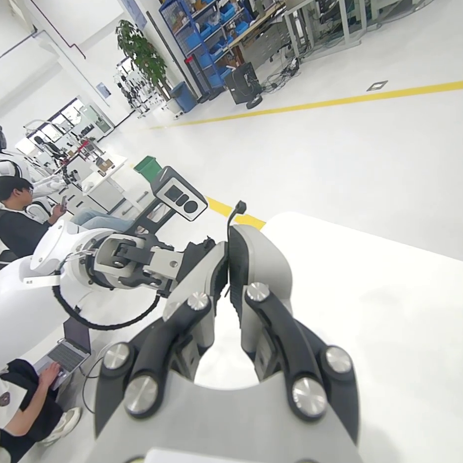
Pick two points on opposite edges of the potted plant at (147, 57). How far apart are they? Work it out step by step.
Actual size ≈ 48.8 cm
Edge pixels: (136, 67), (156, 50)
Apparent size = sqrt((156 - 136)^2 + (67 - 50)^2) = 26 px
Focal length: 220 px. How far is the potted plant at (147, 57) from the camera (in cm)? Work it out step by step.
Distance from the camera = focal length * actual size / apparent size = 220 * 48.8 / 26 = 412.9 cm
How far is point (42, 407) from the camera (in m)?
1.230
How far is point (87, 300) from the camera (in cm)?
214.5
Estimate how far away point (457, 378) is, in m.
0.248
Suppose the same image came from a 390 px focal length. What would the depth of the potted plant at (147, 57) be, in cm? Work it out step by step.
Distance from the camera = focal length * actual size / apparent size = 390 * 48.8 / 26 = 732.0 cm
